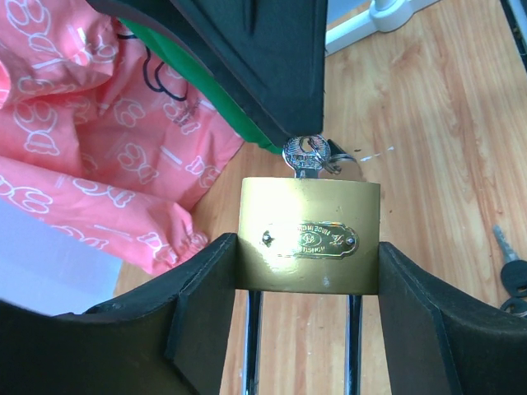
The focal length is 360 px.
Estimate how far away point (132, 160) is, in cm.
52.5
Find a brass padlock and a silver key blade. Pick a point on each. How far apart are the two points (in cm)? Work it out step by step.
Brass padlock: pixel (310, 217), depth ≈ 13.7 cm
Silver key blade: pixel (508, 253), depth ≈ 28.9 cm
Offset in the image plane ≈ 16.6 cm
Depth offset = 28.9 - 13.7 = 15.2 cm
Distance = √(offset in the image plane² + depth offset²) = √(16.6² + 15.2²) = 22.5 cm
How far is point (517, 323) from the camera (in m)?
0.066
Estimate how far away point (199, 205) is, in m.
0.593
